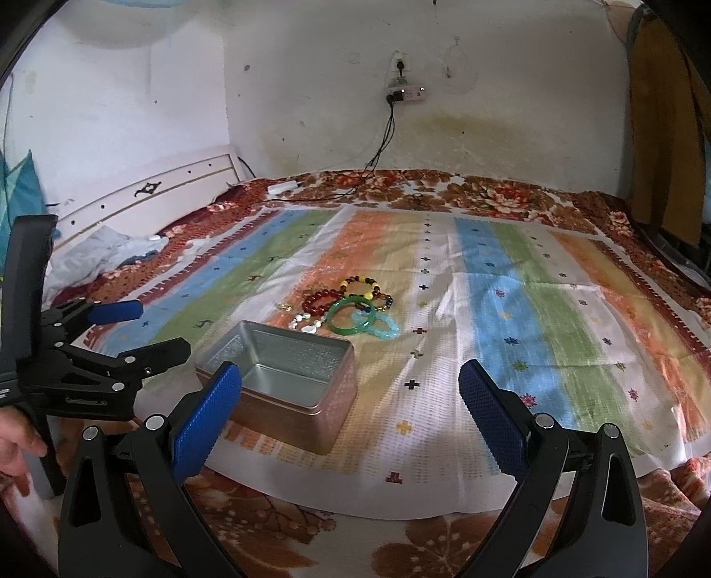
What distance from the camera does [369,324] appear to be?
39.1cm

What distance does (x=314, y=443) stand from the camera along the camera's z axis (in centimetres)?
21.2

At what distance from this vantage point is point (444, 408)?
0.843ft

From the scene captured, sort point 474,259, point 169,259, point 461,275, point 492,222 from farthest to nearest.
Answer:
point 492,222
point 169,259
point 474,259
point 461,275

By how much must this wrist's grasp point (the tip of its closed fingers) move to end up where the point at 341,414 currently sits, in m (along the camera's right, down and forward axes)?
(-0.014, 0.078, 0.108)

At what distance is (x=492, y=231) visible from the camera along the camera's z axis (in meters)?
0.711

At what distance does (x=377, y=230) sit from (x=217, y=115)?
3.991 ft

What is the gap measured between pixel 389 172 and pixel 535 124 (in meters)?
0.726

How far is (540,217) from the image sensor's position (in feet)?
2.660

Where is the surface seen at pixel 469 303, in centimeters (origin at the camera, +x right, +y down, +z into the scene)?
(19.0, 1.9, 42.3)

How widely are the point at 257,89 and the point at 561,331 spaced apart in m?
1.595

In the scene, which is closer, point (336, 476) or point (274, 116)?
point (336, 476)

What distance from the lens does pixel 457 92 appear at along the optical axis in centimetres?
86.9

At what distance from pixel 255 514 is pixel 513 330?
0.400 meters

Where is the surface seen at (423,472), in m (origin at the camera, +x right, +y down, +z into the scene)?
(0.059, 0.155, 0.191)

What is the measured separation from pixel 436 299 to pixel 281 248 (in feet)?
1.330

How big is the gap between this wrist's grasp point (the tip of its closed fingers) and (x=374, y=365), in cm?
20.2

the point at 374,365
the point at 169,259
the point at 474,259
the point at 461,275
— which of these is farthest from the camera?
the point at 169,259

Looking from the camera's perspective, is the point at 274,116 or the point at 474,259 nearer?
the point at 474,259

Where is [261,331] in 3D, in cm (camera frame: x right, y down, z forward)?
(-10.5, 4.5, 29.6)

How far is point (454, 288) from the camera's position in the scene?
45.9 centimetres

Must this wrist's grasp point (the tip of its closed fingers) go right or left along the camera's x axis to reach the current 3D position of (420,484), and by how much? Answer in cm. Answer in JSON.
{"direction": "right", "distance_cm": 5.4}

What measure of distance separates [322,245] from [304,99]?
92.0 cm

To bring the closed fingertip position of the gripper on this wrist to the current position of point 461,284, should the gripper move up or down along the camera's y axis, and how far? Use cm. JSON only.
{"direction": "up", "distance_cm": 4.9}

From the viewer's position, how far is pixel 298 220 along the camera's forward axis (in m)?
0.852

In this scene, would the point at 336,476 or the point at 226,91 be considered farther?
the point at 226,91

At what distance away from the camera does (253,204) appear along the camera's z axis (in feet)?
3.446
